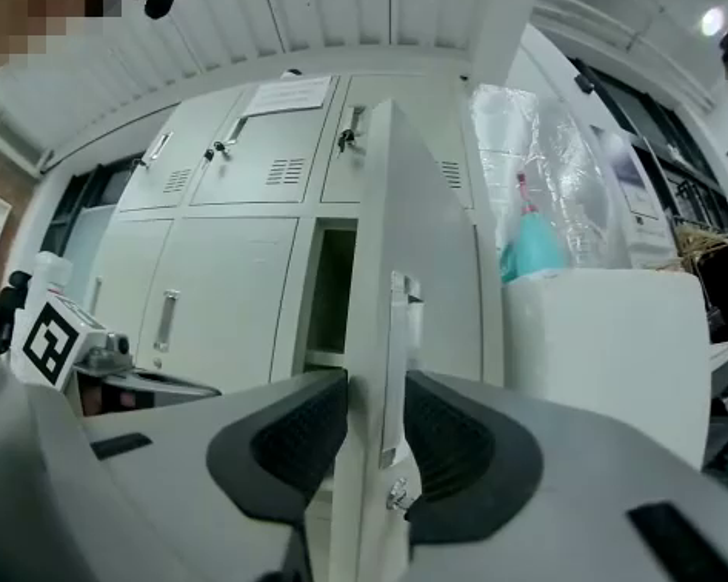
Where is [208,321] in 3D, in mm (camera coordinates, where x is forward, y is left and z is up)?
(343, 248, -54)

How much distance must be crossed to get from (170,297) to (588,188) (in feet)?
3.002

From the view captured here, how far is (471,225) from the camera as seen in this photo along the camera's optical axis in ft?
1.076

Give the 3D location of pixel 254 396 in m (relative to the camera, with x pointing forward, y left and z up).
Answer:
(0.078, 0.039, -0.038)

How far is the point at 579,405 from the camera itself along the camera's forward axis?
0.221 metres

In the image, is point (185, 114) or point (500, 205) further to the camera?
point (185, 114)

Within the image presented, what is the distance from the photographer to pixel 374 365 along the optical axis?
0.116m

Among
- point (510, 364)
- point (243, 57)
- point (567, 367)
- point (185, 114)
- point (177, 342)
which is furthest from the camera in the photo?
point (243, 57)

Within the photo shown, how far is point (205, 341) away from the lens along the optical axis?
336 millimetres

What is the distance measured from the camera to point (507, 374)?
29.8cm

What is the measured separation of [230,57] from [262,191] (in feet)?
5.892

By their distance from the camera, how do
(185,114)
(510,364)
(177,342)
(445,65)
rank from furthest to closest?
(445,65)
(185,114)
(177,342)
(510,364)

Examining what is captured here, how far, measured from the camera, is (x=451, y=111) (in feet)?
1.309

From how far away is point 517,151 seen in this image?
390 mm

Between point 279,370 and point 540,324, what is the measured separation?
1.175ft

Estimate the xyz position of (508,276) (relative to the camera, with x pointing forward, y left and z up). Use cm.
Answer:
(32.3, -22.4, 1.7)

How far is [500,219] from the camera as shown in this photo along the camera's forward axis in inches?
13.47

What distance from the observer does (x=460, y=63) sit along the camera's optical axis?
0.903 m

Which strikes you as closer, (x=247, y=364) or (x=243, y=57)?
(x=247, y=364)

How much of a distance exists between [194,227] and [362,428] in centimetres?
46.1

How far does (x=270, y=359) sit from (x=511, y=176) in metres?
0.526

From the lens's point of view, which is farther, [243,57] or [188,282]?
[243,57]

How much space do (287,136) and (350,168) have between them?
178 mm
